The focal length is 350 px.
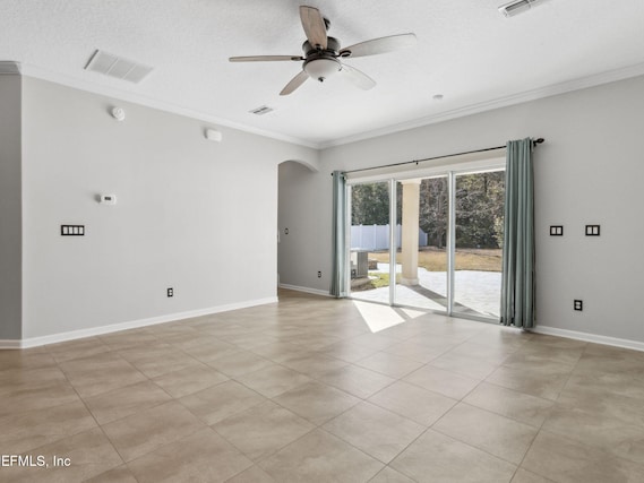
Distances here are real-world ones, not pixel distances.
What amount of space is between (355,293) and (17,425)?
16.9ft

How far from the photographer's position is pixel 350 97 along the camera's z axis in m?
4.50

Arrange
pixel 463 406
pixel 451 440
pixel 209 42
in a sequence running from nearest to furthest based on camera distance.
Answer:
1. pixel 451 440
2. pixel 463 406
3. pixel 209 42

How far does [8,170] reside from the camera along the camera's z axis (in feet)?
11.6

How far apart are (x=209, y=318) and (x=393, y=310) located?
279 cm

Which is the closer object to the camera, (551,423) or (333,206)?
(551,423)

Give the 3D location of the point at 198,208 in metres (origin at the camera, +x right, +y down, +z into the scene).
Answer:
(-1.81, -0.48, 5.08)

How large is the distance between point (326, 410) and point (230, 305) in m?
3.37

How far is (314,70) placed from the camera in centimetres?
300

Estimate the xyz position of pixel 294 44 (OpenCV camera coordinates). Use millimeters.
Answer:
(-254, -1809, 3226)

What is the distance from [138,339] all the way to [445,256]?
13.9 feet

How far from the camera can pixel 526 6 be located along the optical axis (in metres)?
2.73

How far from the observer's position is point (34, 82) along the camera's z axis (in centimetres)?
359

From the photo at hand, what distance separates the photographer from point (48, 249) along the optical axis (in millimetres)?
3724

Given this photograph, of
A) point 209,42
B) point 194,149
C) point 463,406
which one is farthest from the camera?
point 194,149

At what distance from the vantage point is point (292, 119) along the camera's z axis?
17.5ft

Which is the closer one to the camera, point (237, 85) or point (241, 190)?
point (237, 85)

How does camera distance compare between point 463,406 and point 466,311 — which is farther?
point 466,311

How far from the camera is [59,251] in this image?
12.5ft

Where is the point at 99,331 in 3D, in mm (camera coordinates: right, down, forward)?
(-2650, 1074, 4073)

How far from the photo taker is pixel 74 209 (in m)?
3.91

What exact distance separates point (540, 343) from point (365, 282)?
3.08 m

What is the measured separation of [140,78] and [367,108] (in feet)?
9.34
